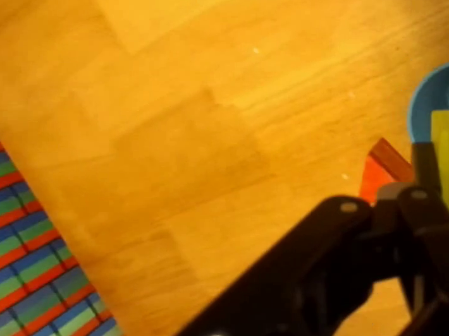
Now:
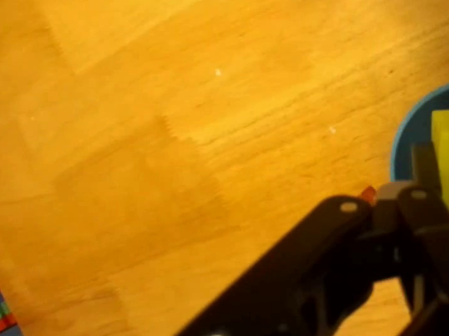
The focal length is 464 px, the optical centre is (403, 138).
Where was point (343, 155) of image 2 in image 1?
[360, 114]
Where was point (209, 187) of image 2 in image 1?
[249, 143]
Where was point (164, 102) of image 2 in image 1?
[209, 75]
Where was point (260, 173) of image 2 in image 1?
[293, 130]
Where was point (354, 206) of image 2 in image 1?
on the gripper
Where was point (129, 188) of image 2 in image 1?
[180, 146]
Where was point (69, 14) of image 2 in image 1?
[123, 3]
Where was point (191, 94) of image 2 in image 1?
[233, 68]
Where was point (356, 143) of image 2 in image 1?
[370, 105]
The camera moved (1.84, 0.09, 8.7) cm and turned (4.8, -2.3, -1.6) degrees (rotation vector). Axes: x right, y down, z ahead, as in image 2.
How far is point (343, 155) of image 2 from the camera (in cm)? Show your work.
Same point in image 1: (360, 114)
Lens distortion: small
Without the rotation = (360, 114) rotated by (-4.8, 2.3, 1.6) degrees = (379, 152)
Parallax in x = 379 - 343 = 36 px
Pixels from centre = 379 - 403 = -24 px
Depth = (focal length · move right - pixels from centre · move ahead) / parallax = (464 · 1.84 - (-24) · 8.7) / 36 = (853.76 - (-208.8)) / 36 = 1062.56 / 36 = 29.5 cm
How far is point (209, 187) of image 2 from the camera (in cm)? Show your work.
Same point in image 1: (249, 143)
Lens distortion: small
Without the rotation = (249, 143) rotated by (-4.8, 2.3, 1.6) degrees = (268, 178)
Parallax in x = 268 - 209 = 59 px
Pixels from centre = 268 - 403 = -135 px
Depth = (focal length · move right - pixels from centre · move ahead) / parallax = (464 · 1.84 - (-135) · 8.7) / 59 = (853.76 - (-1174.5)) / 59 = 2028.26 / 59 = 34.4 cm
